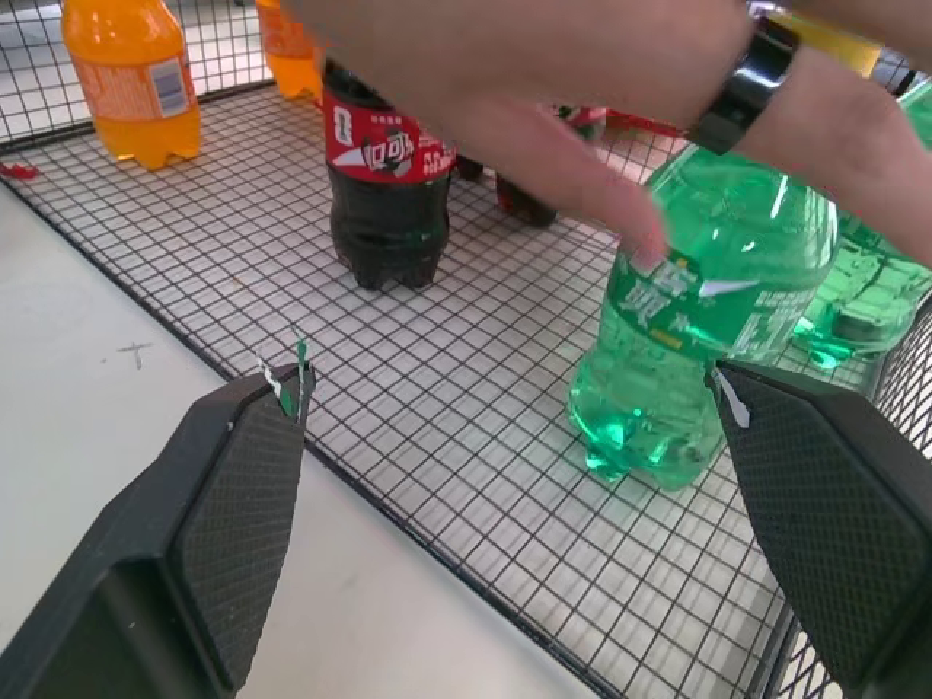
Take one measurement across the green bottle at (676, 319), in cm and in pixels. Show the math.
True span ≈ 5.4 cm
Opposite edges: (606, 289), (767, 358)
Apparent span = √((767 − 606)² + (358 − 289)²) = 175 px
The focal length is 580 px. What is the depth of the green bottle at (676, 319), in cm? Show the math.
Distance from the camera = focal length × true span / apparent span = 580 × 5.4 / 175 = 17.9 cm
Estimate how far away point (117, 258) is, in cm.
31.0
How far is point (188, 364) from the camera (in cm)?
25.9
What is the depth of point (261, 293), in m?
0.30
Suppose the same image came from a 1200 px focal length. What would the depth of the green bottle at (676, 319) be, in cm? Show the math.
Distance from the camera = focal length × true span / apparent span = 1200 × 5.4 / 175 = 37.0 cm
